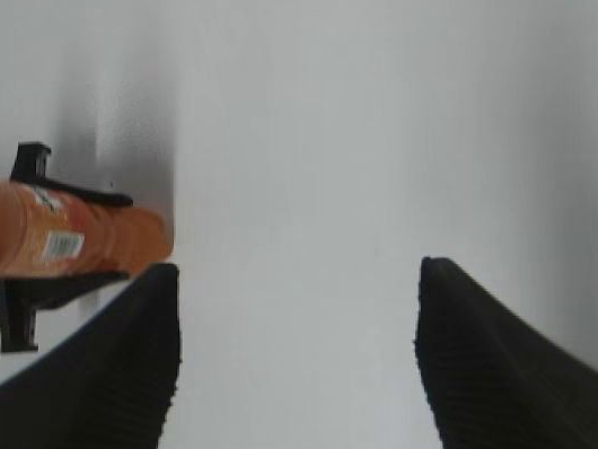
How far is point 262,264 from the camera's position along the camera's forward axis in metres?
0.465

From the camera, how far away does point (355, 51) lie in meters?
0.447

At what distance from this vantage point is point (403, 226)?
17.02 inches

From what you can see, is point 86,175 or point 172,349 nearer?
point 172,349

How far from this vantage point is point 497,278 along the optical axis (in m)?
0.412

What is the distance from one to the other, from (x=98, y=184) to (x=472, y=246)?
0.333 m

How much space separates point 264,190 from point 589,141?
250 mm

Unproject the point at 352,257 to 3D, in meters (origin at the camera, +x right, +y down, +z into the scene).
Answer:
(0.043, 0.026, 0.443)

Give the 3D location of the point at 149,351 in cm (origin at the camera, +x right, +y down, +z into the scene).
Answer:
(-2.6, 2.2, 10.0)

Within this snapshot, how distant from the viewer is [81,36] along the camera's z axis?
52.4cm

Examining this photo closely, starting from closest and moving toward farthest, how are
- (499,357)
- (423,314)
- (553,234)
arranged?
(499,357) < (423,314) < (553,234)

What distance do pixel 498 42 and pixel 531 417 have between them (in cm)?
40.3

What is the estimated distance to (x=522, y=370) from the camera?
0.078 m

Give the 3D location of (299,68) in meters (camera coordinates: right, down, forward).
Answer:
(0.000, -0.132, 0.460)

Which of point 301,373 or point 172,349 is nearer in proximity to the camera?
point 172,349

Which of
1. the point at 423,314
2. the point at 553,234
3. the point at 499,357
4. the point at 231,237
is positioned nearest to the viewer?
the point at 499,357

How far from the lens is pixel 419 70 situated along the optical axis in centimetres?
43.2

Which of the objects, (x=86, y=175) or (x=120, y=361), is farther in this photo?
(x=86, y=175)

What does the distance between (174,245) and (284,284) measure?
0.107m

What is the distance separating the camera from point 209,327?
477 millimetres

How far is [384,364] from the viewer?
434 mm

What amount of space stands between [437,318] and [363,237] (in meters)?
0.336

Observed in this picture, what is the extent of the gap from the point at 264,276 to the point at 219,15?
0.234 m
